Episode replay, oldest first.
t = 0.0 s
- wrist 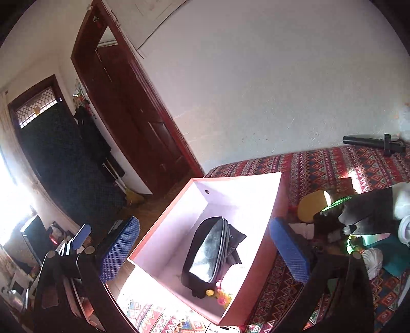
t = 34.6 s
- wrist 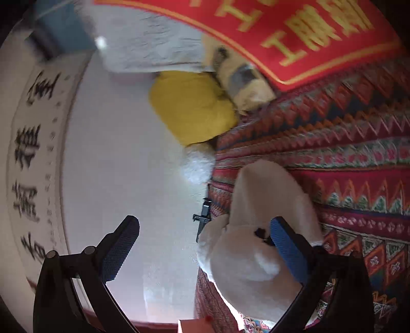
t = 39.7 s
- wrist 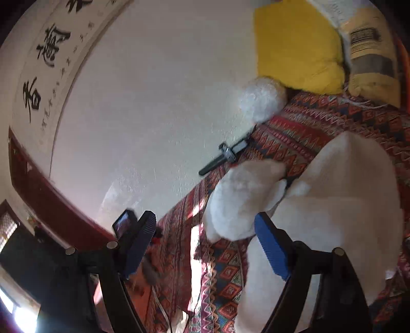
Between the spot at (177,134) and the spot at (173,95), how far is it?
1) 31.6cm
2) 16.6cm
2) 16.6cm
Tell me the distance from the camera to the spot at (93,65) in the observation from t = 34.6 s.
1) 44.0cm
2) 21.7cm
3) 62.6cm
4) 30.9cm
3) 62.6cm
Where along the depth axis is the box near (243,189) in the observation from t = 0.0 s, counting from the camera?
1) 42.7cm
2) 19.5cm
1) 42.7cm
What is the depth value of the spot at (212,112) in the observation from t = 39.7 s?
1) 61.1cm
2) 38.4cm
1) 61.1cm
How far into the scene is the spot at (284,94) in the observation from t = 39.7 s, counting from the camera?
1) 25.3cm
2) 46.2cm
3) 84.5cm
2) 46.2cm
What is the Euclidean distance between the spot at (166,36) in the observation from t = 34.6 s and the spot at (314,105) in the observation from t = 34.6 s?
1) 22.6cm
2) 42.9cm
2) 42.9cm
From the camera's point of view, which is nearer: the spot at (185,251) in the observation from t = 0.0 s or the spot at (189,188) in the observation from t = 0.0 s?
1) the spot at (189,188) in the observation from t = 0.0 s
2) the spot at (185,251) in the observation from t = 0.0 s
2) the spot at (185,251) in the observation from t = 0.0 s
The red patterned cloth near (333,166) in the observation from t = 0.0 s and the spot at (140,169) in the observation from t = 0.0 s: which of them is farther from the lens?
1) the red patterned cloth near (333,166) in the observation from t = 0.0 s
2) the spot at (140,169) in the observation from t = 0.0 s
2) the spot at (140,169) in the observation from t = 0.0 s
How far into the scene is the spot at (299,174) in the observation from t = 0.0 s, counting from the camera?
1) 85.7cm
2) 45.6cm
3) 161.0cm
2) 45.6cm
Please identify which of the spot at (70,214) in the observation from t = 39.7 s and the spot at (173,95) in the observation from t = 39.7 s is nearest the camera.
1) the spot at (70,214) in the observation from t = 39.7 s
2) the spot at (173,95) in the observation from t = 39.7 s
2) the spot at (173,95) in the observation from t = 39.7 s
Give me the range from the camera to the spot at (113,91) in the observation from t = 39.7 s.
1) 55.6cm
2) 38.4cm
1) 55.6cm
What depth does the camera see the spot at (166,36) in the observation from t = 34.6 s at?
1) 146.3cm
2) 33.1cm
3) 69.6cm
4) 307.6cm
2) 33.1cm
